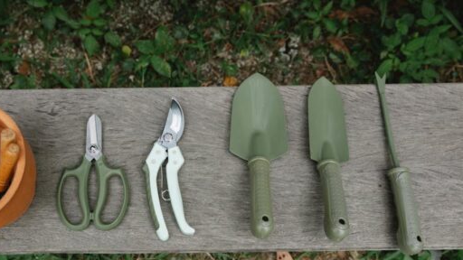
<question>Looking at the picture, what's the actual width of the green garden scissors?</question>
<answer>99 mm</answer>
<question>Identify the larger of the pruning shears located at [172, 172] and the green garden scissors.</question>
<answer>The pruning shears</answer>
